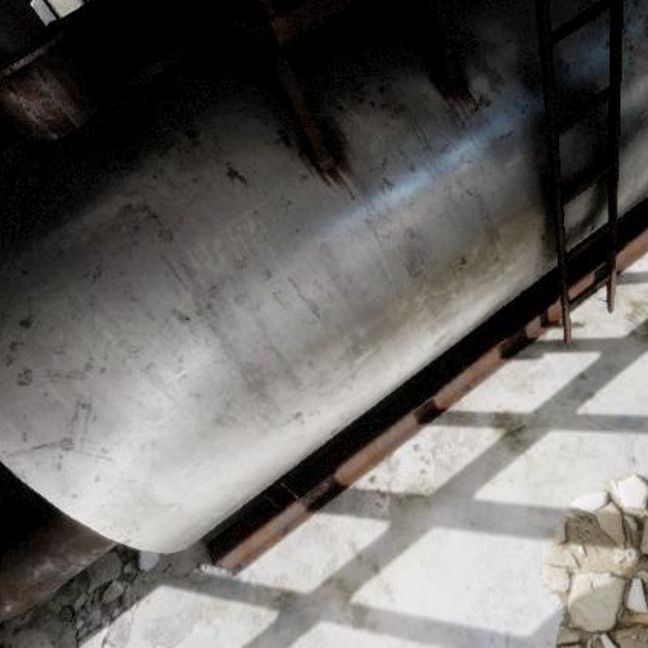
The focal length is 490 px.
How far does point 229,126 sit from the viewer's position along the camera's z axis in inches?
130

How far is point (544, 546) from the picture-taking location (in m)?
3.92

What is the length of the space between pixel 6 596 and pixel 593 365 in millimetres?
5972

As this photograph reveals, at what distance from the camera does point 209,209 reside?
3.19m

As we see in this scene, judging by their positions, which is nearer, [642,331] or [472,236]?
[472,236]

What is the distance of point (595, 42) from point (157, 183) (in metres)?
3.25

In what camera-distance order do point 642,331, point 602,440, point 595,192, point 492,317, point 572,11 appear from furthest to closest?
point 492,317 → point 642,331 → point 602,440 → point 595,192 → point 572,11

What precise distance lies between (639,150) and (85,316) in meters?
4.42

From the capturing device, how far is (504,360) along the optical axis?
17.3 ft

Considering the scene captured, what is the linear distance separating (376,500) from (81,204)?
3614 mm

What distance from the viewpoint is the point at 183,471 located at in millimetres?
3476

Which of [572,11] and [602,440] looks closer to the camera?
[572,11]

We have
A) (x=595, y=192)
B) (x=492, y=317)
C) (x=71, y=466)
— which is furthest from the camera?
(x=492, y=317)

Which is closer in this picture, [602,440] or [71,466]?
[71,466]

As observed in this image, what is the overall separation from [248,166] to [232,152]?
14 centimetres

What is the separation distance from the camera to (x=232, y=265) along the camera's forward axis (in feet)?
10.5

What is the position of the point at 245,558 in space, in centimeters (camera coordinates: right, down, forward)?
(-78, 240, 500)

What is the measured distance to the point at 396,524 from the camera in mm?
4597

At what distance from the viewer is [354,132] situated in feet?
10.8

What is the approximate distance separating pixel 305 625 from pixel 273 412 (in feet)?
7.29

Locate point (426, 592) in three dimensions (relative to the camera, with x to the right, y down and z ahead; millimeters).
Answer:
(901, 2325, 4086)

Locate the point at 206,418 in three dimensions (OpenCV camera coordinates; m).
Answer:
(-0.78, 0.64, 3.37)

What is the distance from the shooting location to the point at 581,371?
15.8 ft
